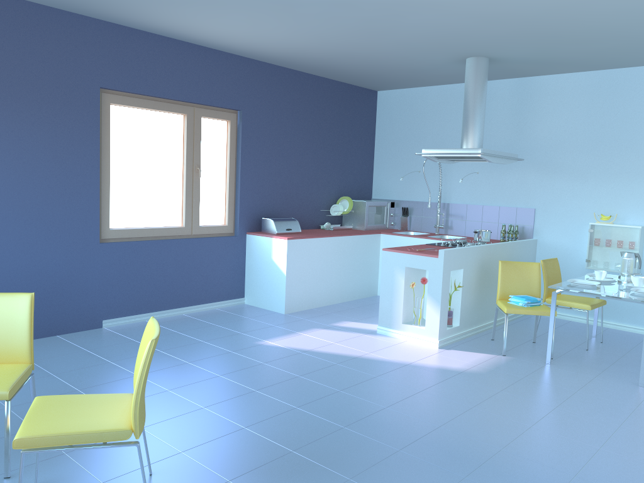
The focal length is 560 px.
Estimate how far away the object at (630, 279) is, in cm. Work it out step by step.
Opposite edges: (617, 279), (639, 280)
Actual size ≈ 17.8 cm
Size in the image = √((639 - 617)² + (280 - 279)²) = 22 px
Depth = focal length · actual size / size in the image = 560 · 17.8 / 22 = 453.1 cm
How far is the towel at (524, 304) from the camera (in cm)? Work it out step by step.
Opposite edges: (507, 302), (541, 303)
Actual size ≈ 27.8 cm
Size in the image = √((541 - 507)² + (303 - 302)²) = 34 px
Depth = focal length · actual size / size in the image = 560 · 27.8 / 34 = 457.9 cm
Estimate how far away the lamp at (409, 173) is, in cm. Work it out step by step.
Opposite edges: (400, 179), (420, 170)
Actual size ≈ 26.9 cm
Size in the image = √((420 - 400)² + (179 - 170)²) = 22 px
Depth = focal length · actual size / size in the image = 560 · 26.9 / 22 = 684.7 cm
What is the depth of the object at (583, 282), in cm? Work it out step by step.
Opposite edges: (567, 280), (600, 283)
Actual size ≈ 25.9 cm
Size in the image = √((600 - 567)² + (283 - 280)²) = 33 px
Depth = focal length · actual size / size in the image = 560 · 25.9 / 33 = 439.5 cm
